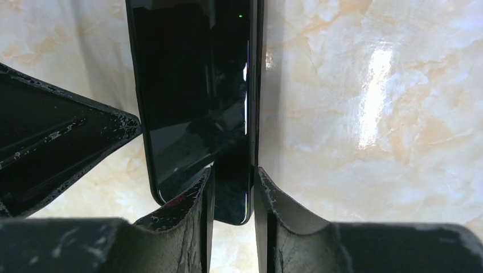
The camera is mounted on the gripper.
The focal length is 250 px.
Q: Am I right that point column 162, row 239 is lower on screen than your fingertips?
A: yes
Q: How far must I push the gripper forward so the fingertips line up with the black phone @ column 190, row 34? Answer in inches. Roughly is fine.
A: about 2 inches
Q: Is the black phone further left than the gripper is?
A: yes
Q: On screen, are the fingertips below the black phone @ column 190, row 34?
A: yes
